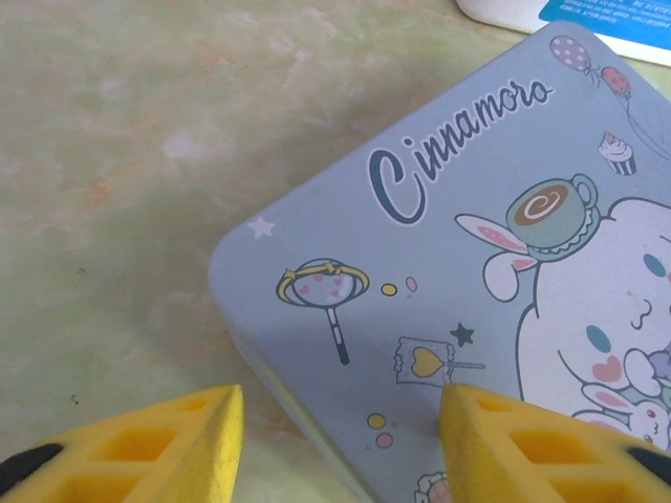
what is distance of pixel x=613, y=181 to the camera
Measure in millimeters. Around 133 mm.
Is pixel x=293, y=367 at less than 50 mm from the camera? No
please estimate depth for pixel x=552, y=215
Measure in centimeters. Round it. Maybe 12 cm.
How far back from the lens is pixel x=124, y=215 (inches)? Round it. It's 7 in away.
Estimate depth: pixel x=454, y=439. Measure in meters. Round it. Around 0.08 m.
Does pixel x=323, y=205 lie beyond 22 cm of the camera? No
